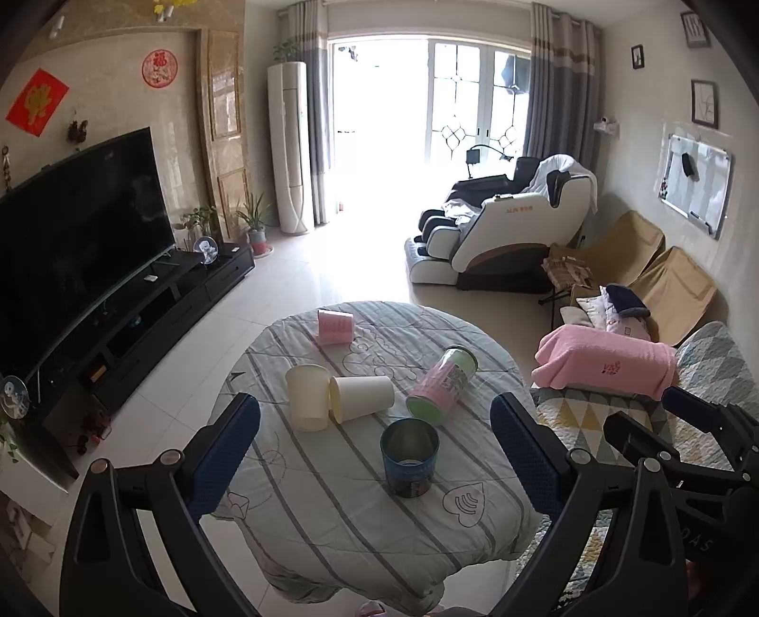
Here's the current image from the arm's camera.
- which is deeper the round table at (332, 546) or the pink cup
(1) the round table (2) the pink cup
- (2)
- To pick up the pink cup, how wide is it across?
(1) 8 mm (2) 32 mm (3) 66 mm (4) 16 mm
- (3)
